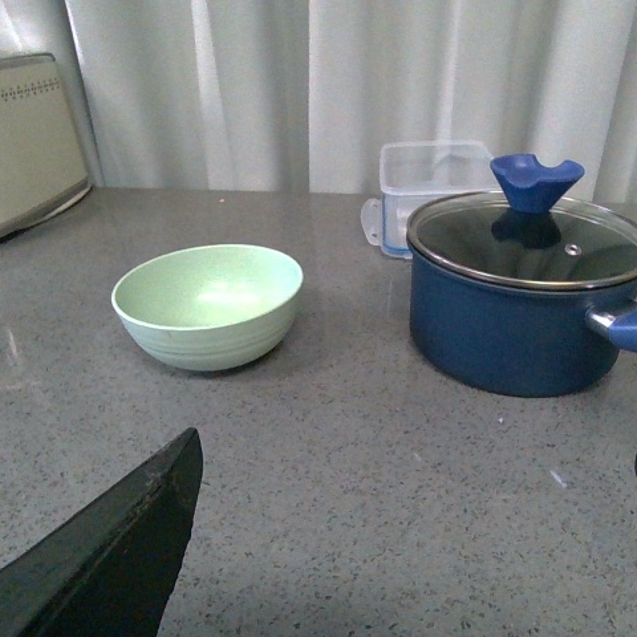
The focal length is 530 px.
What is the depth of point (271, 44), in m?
0.68
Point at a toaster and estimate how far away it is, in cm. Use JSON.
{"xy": [12, 162], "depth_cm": 60.4}
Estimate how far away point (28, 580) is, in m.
0.06
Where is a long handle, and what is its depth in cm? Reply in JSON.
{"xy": [635, 328], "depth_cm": 29.1}
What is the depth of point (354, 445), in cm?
31.9
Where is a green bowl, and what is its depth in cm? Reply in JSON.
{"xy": [207, 308], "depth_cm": 43.3}
